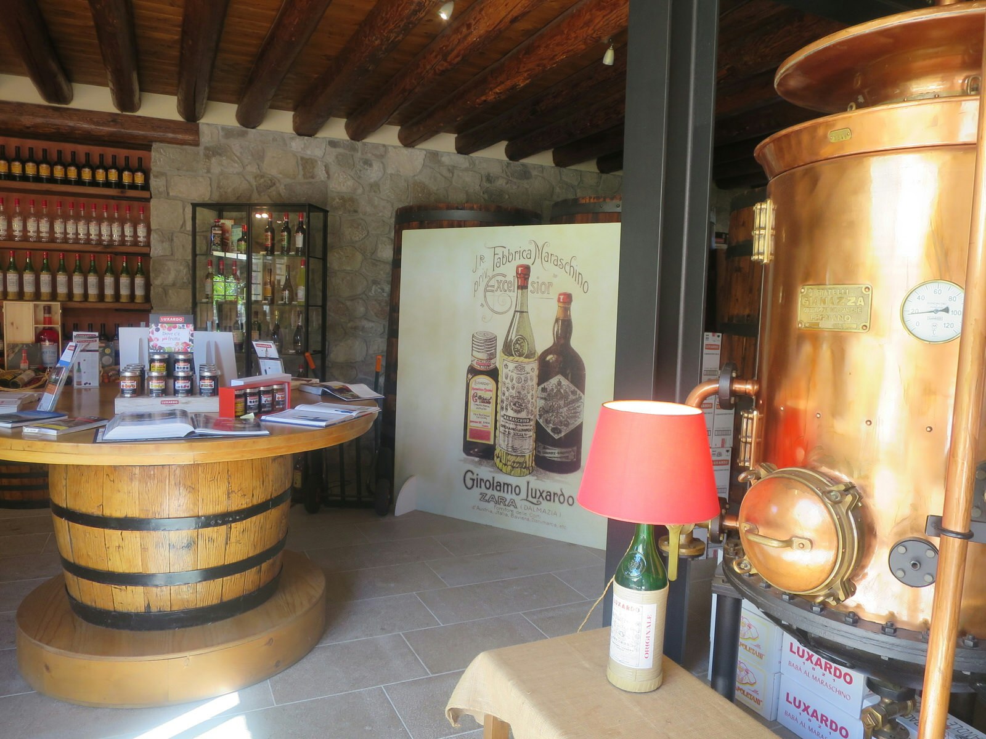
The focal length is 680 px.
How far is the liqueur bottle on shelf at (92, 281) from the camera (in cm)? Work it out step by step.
Edges: (93, 254), (93, 301)
Physical size: about 35.2 cm
Size in pixels = 301 - 254 = 47 px
Distance = focal length * physical size / size in pixels = 680 * 35.2 / 47 = 509.3 cm
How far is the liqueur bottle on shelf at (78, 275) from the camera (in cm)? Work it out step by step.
Edges: (78, 253), (78, 301)
Physical size: about 35.2 cm
Size in pixels = 301 - 253 = 48 px
Distance = focal length * physical size / size in pixels = 680 * 35.2 / 48 = 498.7 cm
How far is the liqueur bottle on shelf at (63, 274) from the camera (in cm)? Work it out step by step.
Edges: (62, 252), (62, 301)
Physical size: about 35.7 cm
Size in pixels = 301 - 252 = 49 px
Distance = focal length * physical size / size in pixels = 680 * 35.7 / 49 = 495.4 cm
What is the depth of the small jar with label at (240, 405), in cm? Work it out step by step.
Edges: (239, 388), (240, 418)
Physical size: about 10.7 cm
Size in pixels = sqrt((240 - 239)^2 + (418 - 388)^2) = 30 px
Distance = focal length * physical size / size in pixels = 680 * 10.7 / 30 = 242.5 cm
